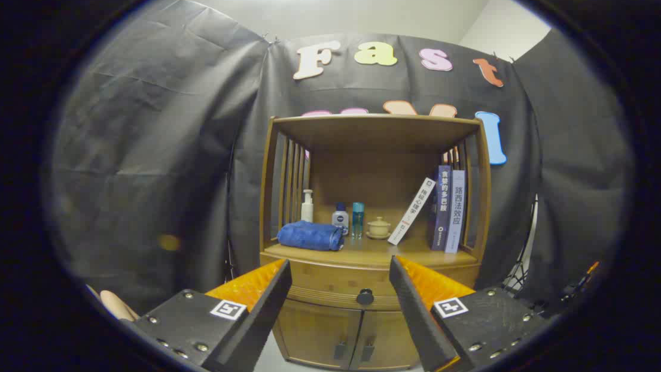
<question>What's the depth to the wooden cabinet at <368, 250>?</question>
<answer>20.8 inches.</answer>
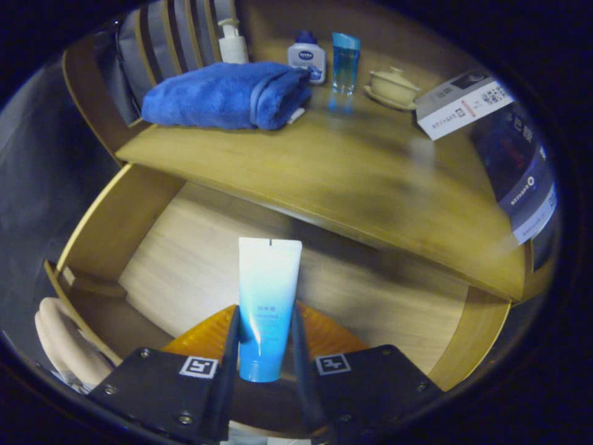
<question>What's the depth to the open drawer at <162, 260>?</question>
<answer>9.9 inches.</answer>
